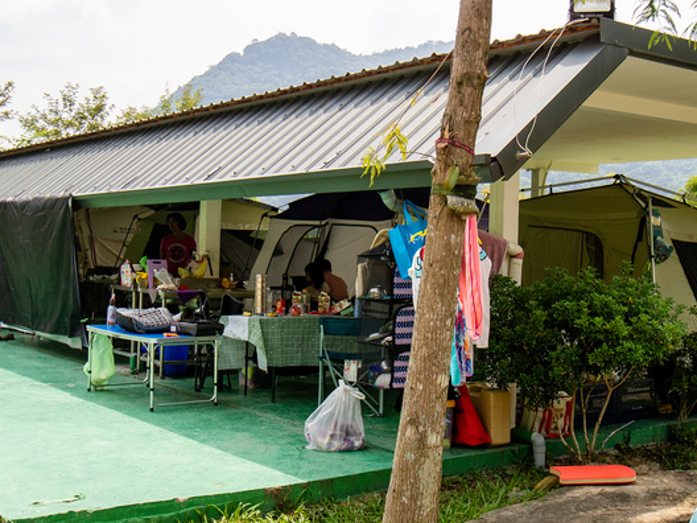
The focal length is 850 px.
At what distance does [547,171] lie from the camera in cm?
1205

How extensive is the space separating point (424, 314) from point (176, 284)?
21.8 ft

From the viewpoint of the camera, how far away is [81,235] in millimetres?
13120

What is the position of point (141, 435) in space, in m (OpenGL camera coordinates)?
(-1.51, -1.27, -6.27)

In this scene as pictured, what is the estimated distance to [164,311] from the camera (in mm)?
8017

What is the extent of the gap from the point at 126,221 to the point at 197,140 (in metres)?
4.06

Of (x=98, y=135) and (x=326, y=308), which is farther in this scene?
(x=98, y=135)

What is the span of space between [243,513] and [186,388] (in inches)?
144

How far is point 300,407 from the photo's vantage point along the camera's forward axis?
7514 mm

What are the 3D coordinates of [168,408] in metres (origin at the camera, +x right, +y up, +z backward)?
(-1.53, -1.26, -7.28)

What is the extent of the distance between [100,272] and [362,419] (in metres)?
7.34

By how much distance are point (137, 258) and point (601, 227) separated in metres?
7.72

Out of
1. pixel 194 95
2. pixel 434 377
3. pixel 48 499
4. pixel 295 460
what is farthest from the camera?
pixel 194 95

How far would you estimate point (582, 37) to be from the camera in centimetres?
581

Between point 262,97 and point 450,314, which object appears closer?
point 450,314

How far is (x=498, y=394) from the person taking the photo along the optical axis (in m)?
6.21

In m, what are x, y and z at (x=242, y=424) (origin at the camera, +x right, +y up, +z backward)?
(-0.84, -1.29, -6.75)

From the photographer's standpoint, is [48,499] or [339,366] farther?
[339,366]

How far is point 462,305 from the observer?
482 cm

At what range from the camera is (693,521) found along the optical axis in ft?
15.0

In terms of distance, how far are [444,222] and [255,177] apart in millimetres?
4156

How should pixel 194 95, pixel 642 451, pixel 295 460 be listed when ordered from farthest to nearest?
pixel 194 95 → pixel 642 451 → pixel 295 460

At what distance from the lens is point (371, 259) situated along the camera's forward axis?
7025mm
